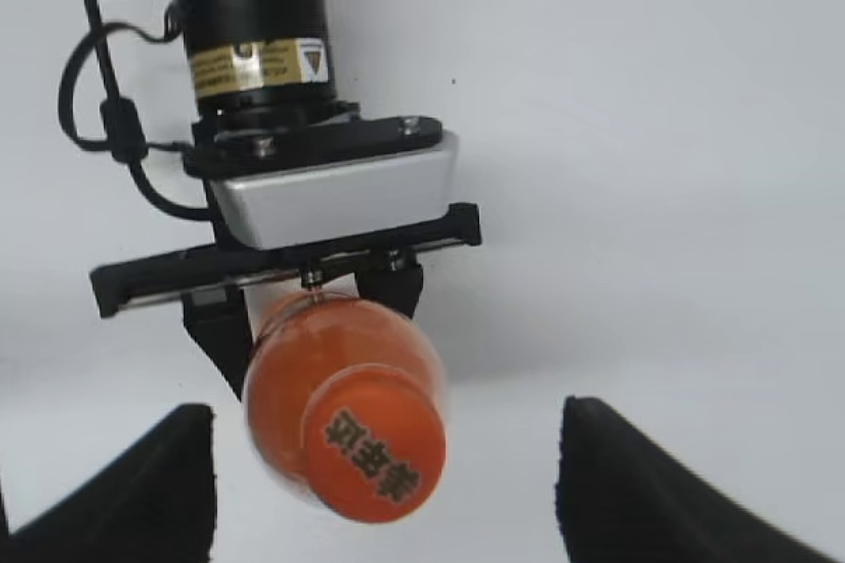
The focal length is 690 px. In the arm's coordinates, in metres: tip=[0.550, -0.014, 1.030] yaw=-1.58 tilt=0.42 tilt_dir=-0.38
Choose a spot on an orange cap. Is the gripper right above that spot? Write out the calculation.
Orange cap: pixel (372, 446)
Spot straight below the gripper: (372, 427)
Gap right in the picture ~ 0.000 m
Gap up in the picture ~ -0.004 m
Picture right, in the arm's axes = (cos(yaw), sin(yaw)) = (cos(-1.58), sin(-1.58)) = (-0.009, -1.000)
Picture up, in the arm's axes = (-sin(yaw), cos(yaw)) = (1.000, -0.009)
Move = gap right * picture right + gap up * picture up = 0.000 * (-0.009, -1.000) + (-0.004) * (1.000, -0.009) = (-0.004, 0.000) m
Target = tip + move = (0.550, -0.014) + (-0.004, 0.000) = (0.546, -0.014) m
Length of the move = sqrt((-0.004)**2 + 0.000**2) = 0.004 m
Lined up (within 0.02 m)? 0.004 < 0.02, so yes
